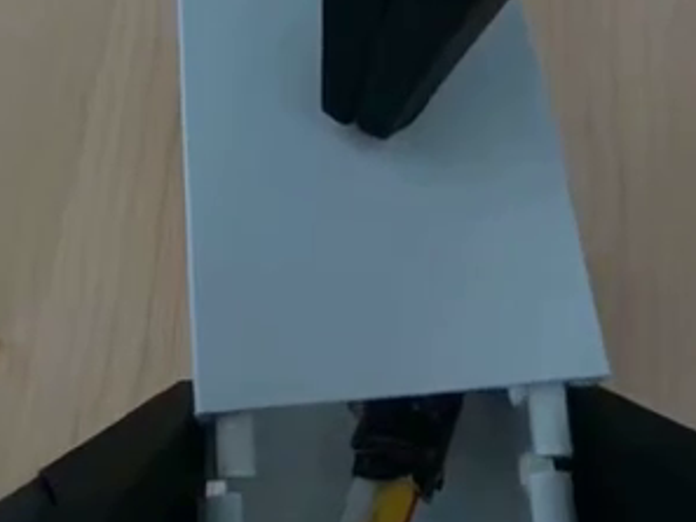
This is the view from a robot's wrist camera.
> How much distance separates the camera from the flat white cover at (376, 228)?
9.4 cm.
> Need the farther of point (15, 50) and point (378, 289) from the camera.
Point (15, 50).
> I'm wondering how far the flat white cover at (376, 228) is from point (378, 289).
0.8 cm.
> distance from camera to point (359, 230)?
9.4 cm.
